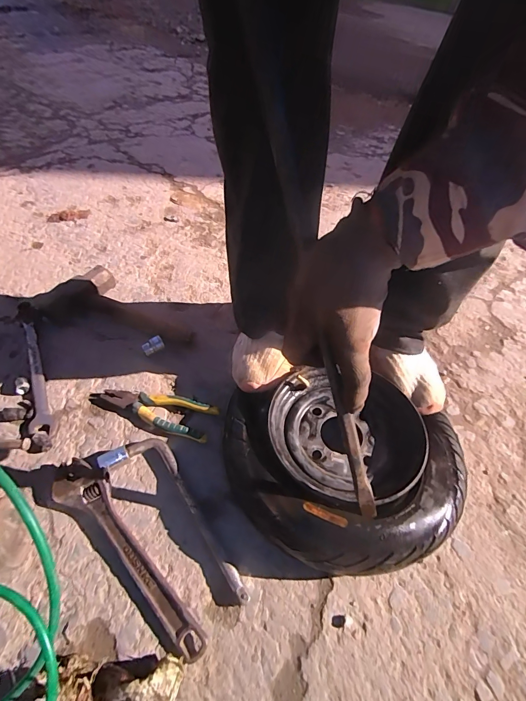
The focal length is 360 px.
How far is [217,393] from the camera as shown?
2.002ft

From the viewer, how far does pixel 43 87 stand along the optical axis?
1.46 m

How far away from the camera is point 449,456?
0.49 metres

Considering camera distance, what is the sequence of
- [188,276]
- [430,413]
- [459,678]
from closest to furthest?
[459,678] < [430,413] < [188,276]

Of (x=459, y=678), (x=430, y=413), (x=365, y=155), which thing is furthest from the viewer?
(x=365, y=155)

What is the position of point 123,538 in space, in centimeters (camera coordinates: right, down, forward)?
(-17.5, 23.5, 45.3)

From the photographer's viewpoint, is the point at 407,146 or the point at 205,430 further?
the point at 205,430

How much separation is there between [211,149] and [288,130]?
92.8 cm

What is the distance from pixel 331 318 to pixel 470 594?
41.8 cm

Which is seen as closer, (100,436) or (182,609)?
(182,609)

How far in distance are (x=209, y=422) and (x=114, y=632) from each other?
272mm

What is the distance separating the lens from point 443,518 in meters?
0.42

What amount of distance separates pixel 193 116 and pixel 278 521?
5.011ft

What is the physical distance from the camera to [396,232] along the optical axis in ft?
0.82

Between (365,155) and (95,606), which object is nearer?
(95,606)

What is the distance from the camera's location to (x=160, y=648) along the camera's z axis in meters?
0.40

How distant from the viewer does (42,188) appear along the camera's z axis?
102.4 centimetres

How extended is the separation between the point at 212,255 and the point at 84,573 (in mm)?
658

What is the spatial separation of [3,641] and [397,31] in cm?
262.3

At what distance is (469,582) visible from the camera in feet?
1.48

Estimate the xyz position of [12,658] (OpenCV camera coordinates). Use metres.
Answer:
(-0.269, 0.331, 0.389)

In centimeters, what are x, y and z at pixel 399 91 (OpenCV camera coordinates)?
(69.7, -132.5, 182.1)

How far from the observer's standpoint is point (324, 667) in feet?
1.29
